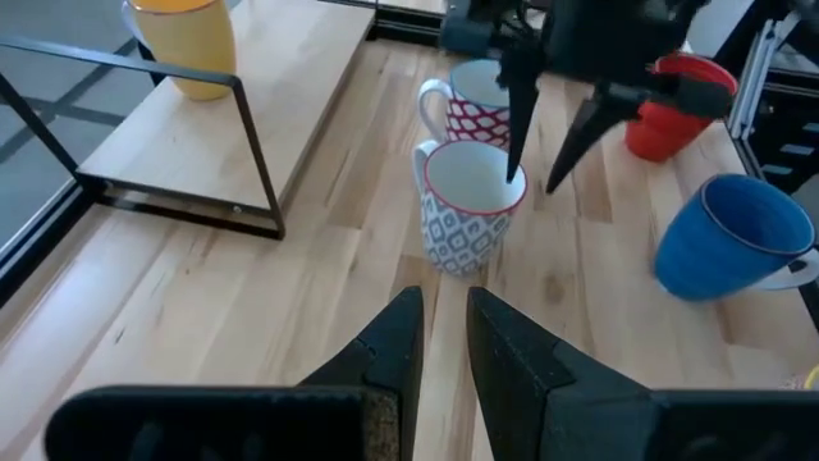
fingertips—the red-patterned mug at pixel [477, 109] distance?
32.6 cm.
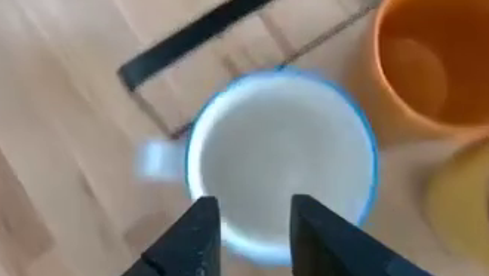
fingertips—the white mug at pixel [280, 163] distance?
13.0 cm.
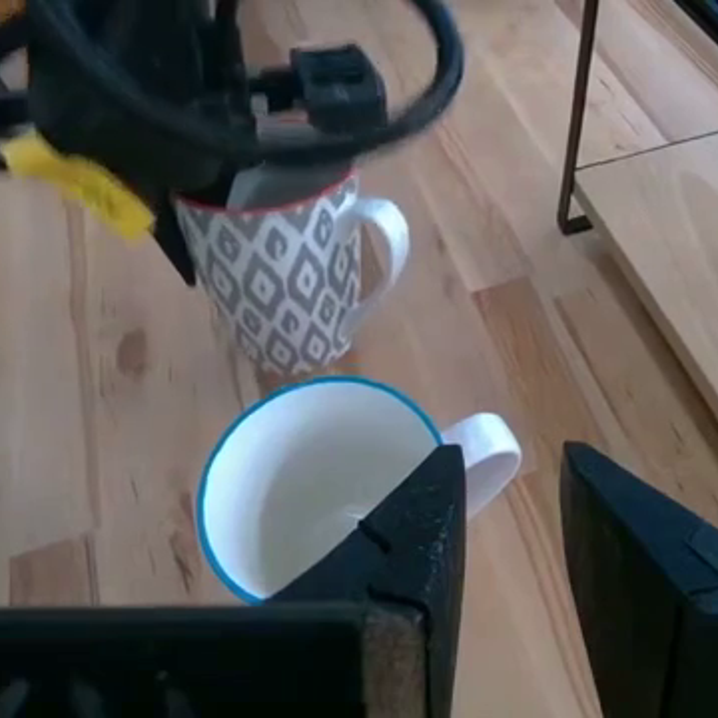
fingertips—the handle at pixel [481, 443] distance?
12.6 cm.
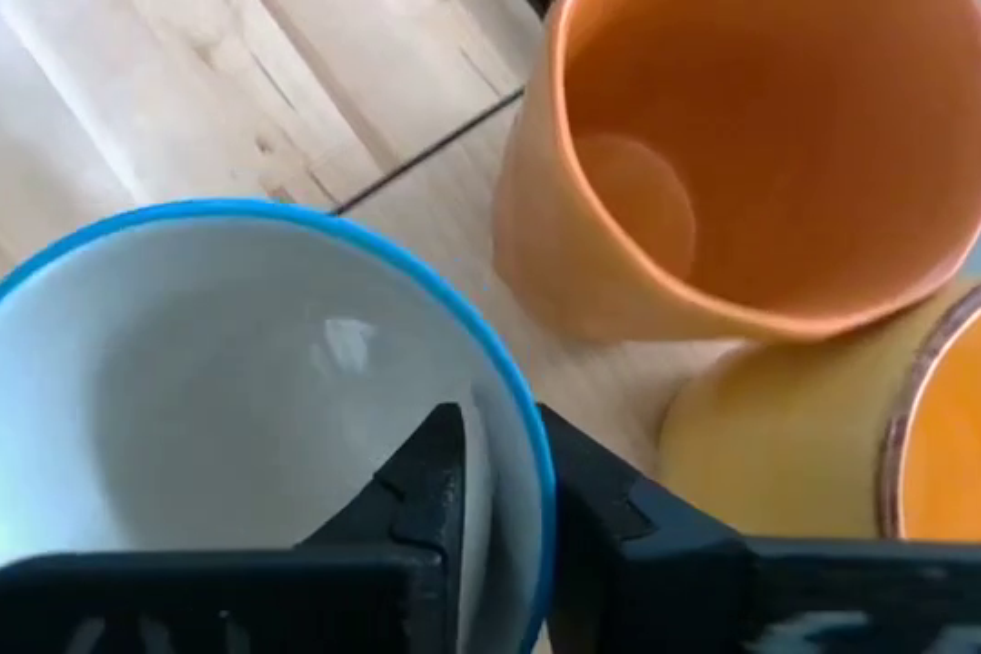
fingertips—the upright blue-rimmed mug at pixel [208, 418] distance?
5.4 cm.
